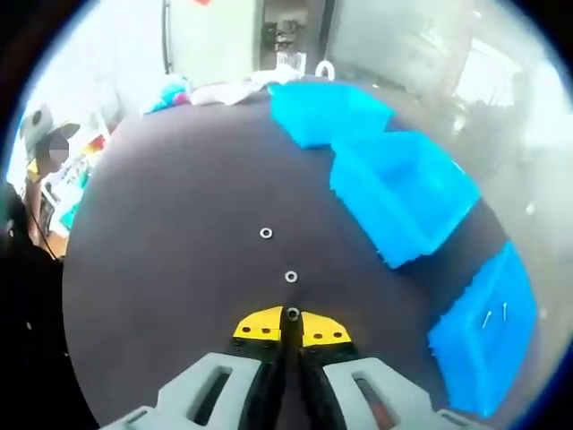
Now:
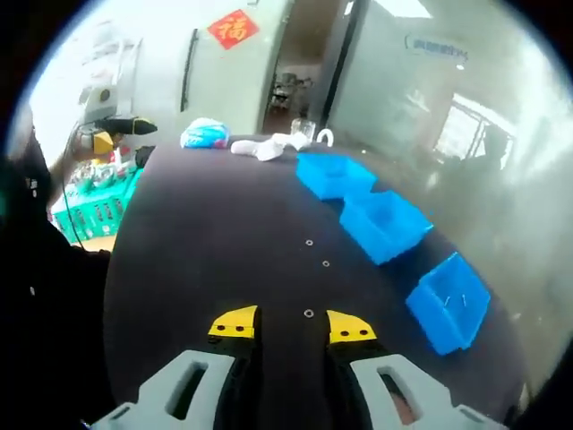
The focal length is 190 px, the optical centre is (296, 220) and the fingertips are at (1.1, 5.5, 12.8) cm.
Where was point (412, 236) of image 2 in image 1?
[453, 217]
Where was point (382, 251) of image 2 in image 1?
[403, 244]
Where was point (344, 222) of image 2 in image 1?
[336, 186]
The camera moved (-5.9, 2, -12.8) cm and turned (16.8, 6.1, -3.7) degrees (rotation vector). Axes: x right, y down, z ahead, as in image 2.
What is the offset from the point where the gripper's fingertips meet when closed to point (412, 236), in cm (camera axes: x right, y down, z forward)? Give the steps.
In image 1: (453, 217)
Lens distortion: large, but it has little effect on this depth
Corrected for the turn = (453, 217) rotated by (-16.8, -6.1, 3.7) degrees = (426, 281)
Parallax in y = 281 - 236 = 45 px
Pixels from centre = 281 - 220 = 61 px
Depth = (focal length * move down - pixels from centre * move ahead) / parallax = (190 * 2 - 61 * (-12.8)) / 45 = (380 - (-780.8)) / 45 = 1160.8 / 45 = 25.8 cm
Right of the camera: about 18.0 cm
Down from the camera: about 2.4 cm
Offset = (right, down, depth) - fingertips = (18.0, 2.4, 25.8) - (1.1, 5.5, 12.8) = (16.9, -3.1, 13.0) cm
Between the fingers? no
